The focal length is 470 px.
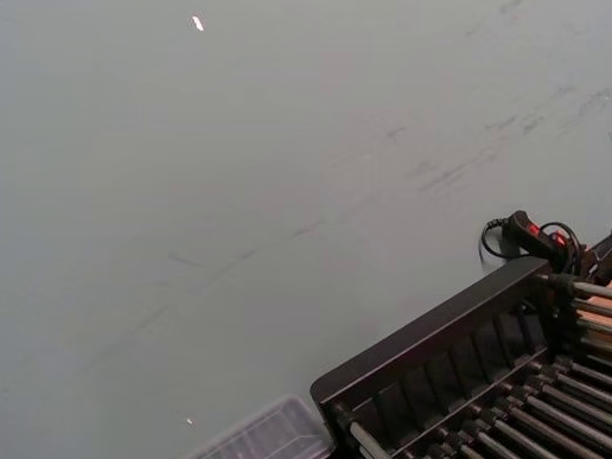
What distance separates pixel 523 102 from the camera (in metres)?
0.478

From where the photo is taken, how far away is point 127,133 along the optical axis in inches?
14.35

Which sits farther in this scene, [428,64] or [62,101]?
[428,64]

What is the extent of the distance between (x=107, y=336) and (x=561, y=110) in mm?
502

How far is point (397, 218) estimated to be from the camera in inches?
17.91

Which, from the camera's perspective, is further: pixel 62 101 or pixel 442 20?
pixel 442 20

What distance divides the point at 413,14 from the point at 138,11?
22.8cm

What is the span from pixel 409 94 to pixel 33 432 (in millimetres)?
439

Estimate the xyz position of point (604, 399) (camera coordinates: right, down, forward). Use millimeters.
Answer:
(222, 127, 337)

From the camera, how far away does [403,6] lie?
1.336 ft

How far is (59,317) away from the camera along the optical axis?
381 millimetres

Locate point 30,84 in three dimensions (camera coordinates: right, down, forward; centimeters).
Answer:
(-19.5, -10.3, 34.1)

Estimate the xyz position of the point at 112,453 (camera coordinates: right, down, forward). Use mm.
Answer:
(-172, 199, 417)

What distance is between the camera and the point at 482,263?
0.501 meters

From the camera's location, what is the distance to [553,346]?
403 mm

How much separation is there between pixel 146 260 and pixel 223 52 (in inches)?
6.95

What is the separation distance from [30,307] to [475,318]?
357 mm

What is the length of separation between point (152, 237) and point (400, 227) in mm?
228

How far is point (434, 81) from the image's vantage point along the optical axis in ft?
1.441

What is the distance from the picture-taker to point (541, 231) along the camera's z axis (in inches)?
18.73

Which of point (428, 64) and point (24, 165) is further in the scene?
point (428, 64)
